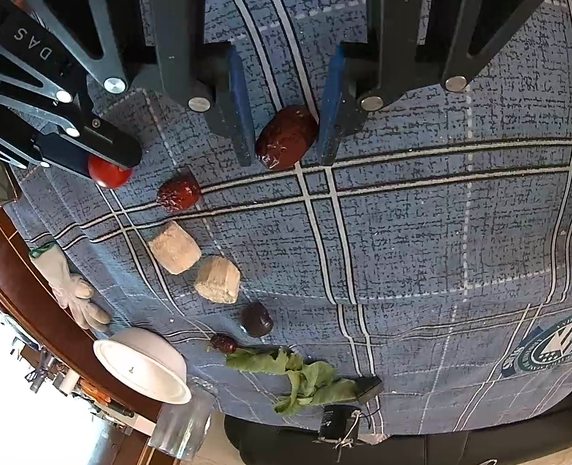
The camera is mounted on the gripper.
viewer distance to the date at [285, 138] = 0.113 m
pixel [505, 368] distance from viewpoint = 0.213 m
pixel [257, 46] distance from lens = 0.102 m
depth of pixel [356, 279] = 0.166 m
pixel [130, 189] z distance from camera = 0.172 m
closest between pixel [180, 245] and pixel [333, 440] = pixel [180, 245]
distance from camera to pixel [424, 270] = 0.148 m
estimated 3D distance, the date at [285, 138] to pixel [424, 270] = 0.107 m
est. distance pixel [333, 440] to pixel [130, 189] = 0.388 m
